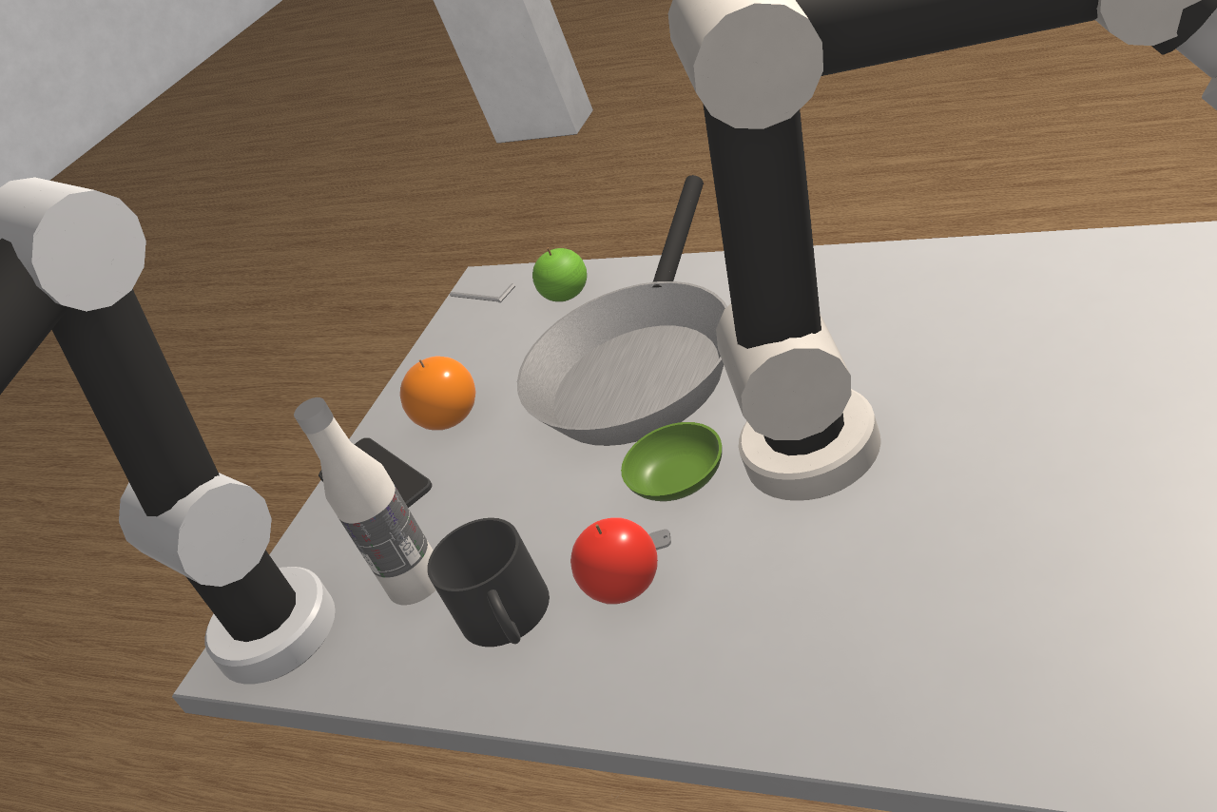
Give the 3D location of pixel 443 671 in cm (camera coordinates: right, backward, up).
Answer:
(-15.0, -129.3, -24.1)

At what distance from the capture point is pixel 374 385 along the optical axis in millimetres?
3005

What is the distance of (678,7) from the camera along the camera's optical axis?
1.107 m

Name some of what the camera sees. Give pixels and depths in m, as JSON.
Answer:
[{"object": "bottle", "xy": [369, 507], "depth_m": 1.303}, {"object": "pan", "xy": [629, 353], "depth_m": 1.565}]

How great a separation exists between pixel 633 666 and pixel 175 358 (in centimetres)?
243.8

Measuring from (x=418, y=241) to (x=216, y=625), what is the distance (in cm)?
212.0

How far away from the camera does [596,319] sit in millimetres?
1595

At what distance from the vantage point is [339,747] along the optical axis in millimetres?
2236

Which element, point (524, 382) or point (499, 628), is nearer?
point (499, 628)

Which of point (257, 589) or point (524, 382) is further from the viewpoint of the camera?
point (524, 382)

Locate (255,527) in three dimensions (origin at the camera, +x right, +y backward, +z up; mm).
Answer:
(-323, -1301, -111)

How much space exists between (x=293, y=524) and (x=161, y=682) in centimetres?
111.8

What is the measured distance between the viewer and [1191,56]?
1.201m

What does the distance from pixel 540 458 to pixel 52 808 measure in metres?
1.359

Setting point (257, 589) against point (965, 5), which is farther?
point (257, 589)

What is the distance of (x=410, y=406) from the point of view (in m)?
1.542

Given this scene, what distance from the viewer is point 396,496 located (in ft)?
4.356

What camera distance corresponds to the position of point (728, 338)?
1.278m
